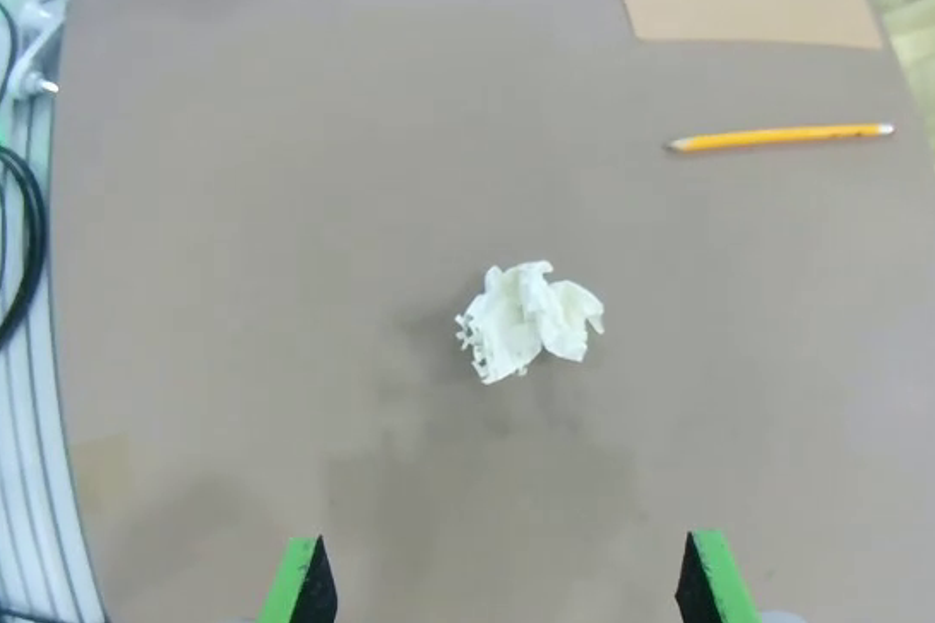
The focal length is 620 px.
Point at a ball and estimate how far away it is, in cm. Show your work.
Location: (528, 319)
Endpoints: (458, 334), (598, 298)
Span in pixels = sqrt((598 - 458)^2 + (334 - 298)^2) = 145 px
Physical span: about 7.2 cm
Distance from the camera = focal length * physical span / span in pixels = 620 * 7.2 / 145 = 30.8 cm
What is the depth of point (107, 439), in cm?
29.6
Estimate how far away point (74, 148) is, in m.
0.298
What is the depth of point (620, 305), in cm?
33.0
